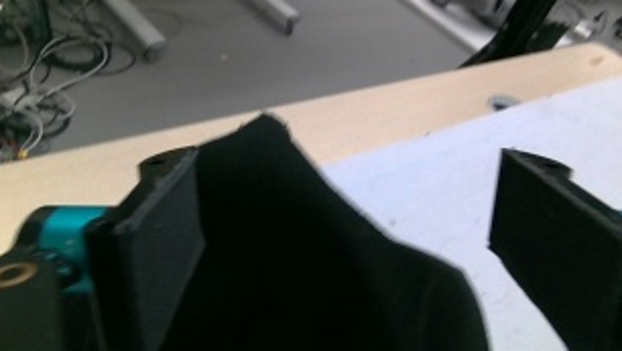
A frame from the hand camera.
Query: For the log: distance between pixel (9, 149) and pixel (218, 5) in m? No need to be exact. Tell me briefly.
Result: Looks like 1.1 metres.
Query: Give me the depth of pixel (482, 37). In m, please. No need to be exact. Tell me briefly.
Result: Looks like 2.1 metres.
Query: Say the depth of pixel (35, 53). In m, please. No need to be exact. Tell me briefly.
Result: 1.3 metres, roughly.
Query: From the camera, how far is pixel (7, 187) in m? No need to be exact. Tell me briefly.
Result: Depth: 0.3 metres.
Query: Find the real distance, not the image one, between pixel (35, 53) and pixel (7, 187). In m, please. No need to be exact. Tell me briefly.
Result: It comes to 1.3 metres.
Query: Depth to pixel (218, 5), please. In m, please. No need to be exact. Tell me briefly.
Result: Estimated at 1.8 metres.
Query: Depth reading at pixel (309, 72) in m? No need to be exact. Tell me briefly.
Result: Roughly 1.6 metres.
